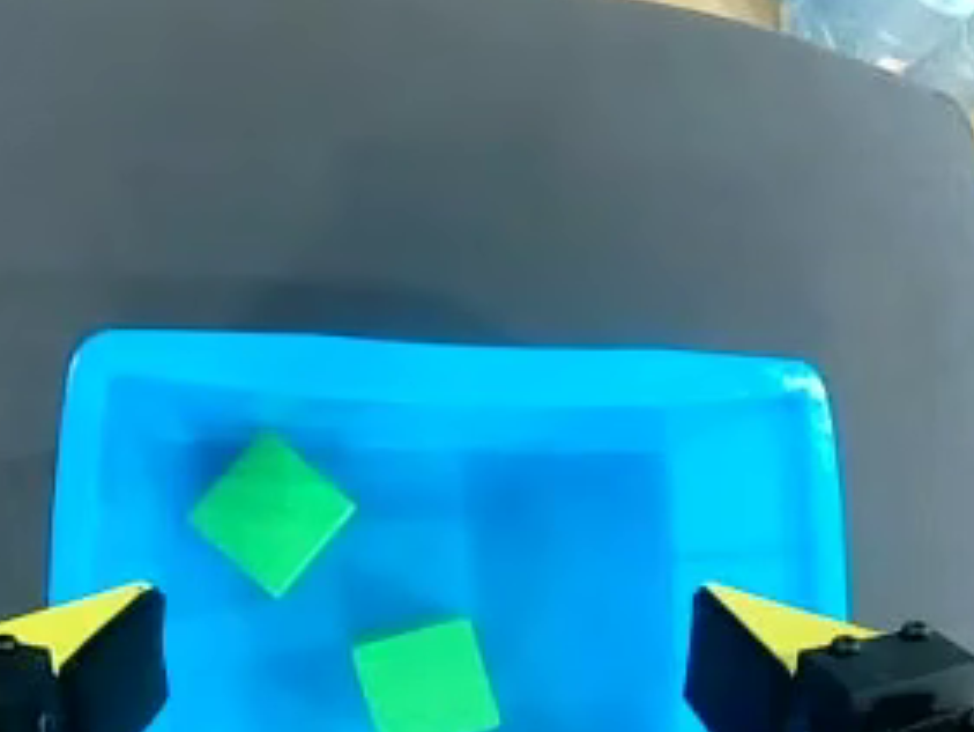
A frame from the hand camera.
Looking at the picture, what's the actual width of the green cubes? Round it.
3 cm.
Estimate depth: the green cubes. Round it.
17 cm.
